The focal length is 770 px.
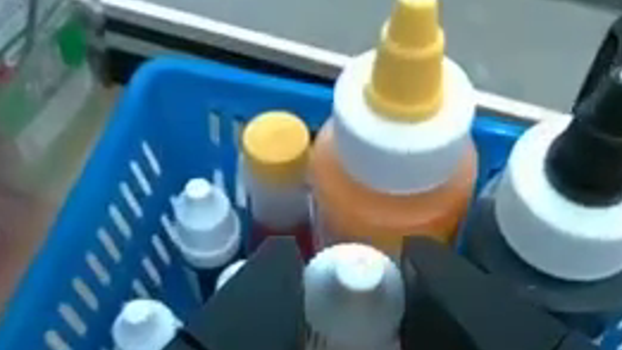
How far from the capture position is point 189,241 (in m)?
0.20

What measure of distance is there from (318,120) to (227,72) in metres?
0.03

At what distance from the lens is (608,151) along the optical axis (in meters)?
0.13

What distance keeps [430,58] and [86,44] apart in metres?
0.14

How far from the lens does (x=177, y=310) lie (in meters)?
0.22

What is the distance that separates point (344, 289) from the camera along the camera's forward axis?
0.10m

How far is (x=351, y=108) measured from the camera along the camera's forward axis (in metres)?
0.14

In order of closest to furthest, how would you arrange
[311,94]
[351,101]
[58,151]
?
[351,101] < [311,94] < [58,151]

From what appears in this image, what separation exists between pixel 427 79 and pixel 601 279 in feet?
0.16

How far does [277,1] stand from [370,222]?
1389mm

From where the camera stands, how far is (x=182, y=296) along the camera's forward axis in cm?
22.6

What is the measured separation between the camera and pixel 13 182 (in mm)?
229

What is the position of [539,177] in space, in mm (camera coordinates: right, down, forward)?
(41, 0, 140)

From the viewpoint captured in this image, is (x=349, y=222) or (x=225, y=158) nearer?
(x=349, y=222)

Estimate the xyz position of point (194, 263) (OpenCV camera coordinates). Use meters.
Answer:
(-0.032, 0.024, 0.210)

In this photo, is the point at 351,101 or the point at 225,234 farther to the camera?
the point at 225,234

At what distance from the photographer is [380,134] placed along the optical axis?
0.14 m

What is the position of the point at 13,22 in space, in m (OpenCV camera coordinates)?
(-0.079, -0.040, 0.203)

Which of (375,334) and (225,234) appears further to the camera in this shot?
(225,234)

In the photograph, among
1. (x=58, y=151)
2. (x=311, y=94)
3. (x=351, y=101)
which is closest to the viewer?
(x=351, y=101)

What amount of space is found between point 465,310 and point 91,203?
0.424 feet

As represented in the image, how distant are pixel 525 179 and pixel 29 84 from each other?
145 mm

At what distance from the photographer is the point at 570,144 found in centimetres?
13.3
